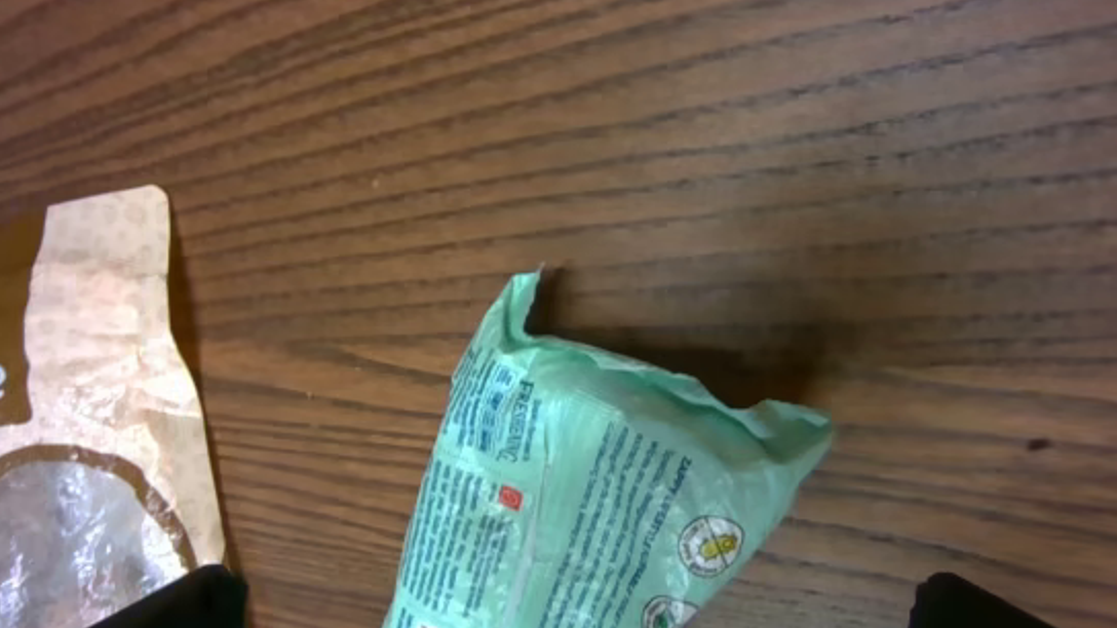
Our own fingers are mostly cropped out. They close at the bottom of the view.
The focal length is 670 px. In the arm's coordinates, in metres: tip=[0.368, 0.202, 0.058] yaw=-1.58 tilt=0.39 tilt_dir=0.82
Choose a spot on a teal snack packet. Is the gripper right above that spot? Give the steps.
Teal snack packet: pixel (608, 489)
Going straight down, the gripper lands at: (641, 525)
Error right in the picture: about -0.006 m
Error up in the picture: about 0.006 m
Picture right, in the arm's axes = (cos(yaw), sin(yaw)) = (cos(-1.58), sin(-1.58)) = (-0.009, -1.000)
Picture up, in the arm's axes = (-sin(yaw), cos(yaw)) = (1.000, -0.009)
Move = error right * picture right + error up * picture up = -0.006 * (-0.009, -1.000) + 0.006 * (1.000, -0.009) = (0.006, 0.006) m
Goal = tip + move = (0.368, 0.202) + (0.006, 0.006) = (0.374, 0.208) m
Length of the move = sqrt(0.006^2 + 0.006^2) = 0.008 m
Lined up (within 0.02 m)? 0.008 < 0.02, so yes
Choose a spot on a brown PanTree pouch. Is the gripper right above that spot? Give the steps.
Brown PanTree pouch: pixel (79, 477)
Going straight down, the gripper lands at: (641, 525)
Error right in the picture: about -0.175 m
Error up in the picture: about -0.018 m (as if seen from straight overhead; perspective puts the point's pixel above the landing spot)
Picture right, in the arm's axes = (cos(yaw), sin(yaw)) = (cos(-1.58), sin(-1.58)) = (-0.009, -1.000)
Picture up, in the arm's axes = (-sin(yaw), cos(yaw)) = (1.000, -0.009)
Move = error right * picture right + error up * picture up = -0.175 * (-0.009, -1.000) + (-0.018) * (1.000, -0.009) = (-0.016, 0.175) m
Goal = tip + move = (0.368, 0.202) + (-0.016, 0.175) = (0.352, 0.377) m
Length of the move = sqrt((-0.016)^2 + 0.175^2) = 0.176 m
Lined up (within 0.02 m)? 0.176 >= 0.02, so no
